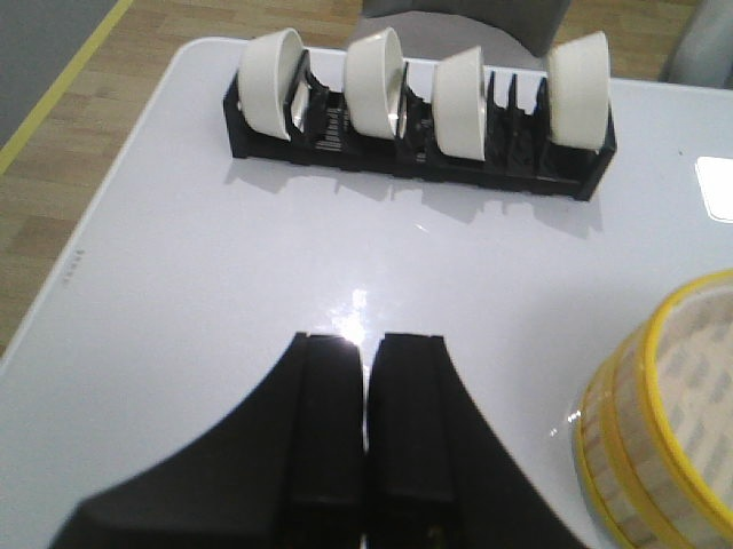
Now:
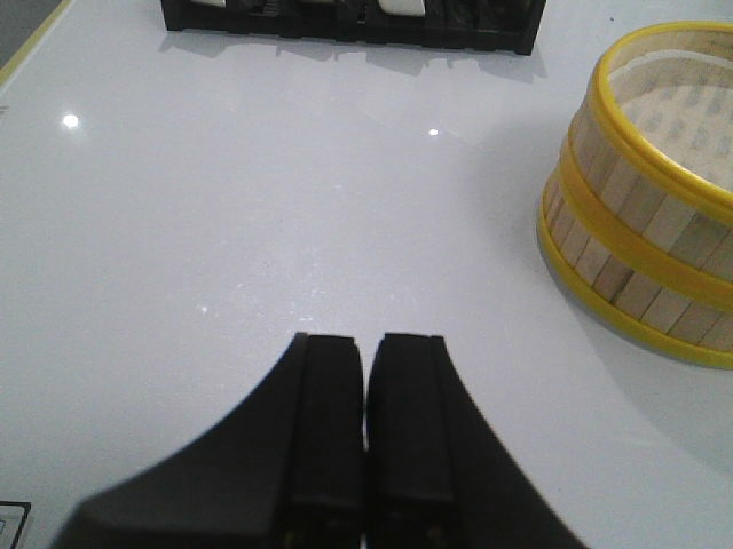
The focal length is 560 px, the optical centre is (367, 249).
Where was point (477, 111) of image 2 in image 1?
[526, 274]
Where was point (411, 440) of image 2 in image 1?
on the gripper
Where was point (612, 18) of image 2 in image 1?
[681, 153]
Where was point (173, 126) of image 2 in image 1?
[237, 282]
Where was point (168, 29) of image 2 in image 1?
[234, 156]
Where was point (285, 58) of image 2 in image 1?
[343, 195]
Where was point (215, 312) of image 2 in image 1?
hidden
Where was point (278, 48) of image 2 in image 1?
[338, 182]
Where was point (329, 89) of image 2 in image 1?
[383, 239]
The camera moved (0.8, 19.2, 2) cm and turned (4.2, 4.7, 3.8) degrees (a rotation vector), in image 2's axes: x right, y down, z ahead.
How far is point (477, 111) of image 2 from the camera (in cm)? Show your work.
Same point in image 1: (526, 274)
Lens distortion: small
Without the rotation = (526, 274) rotated by (-4.2, -4.7, -3.8) degrees = (481, 305)
Shift in y = 305 - 111 = 194 px
Pixels from centre = 305 - 249 = 56 px
Depth = (focal length · move down - pixels from centre · move ahead) / shift = (560 · 19.2 - 56 · 2) / 194 = (10752 - 112) / 194 = 10640 / 194 = 54.8 cm
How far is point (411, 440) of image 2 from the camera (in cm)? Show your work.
Same point in image 1: it moves with the camera, so can't triangulate
Depth by eye ≈ 8.4 cm
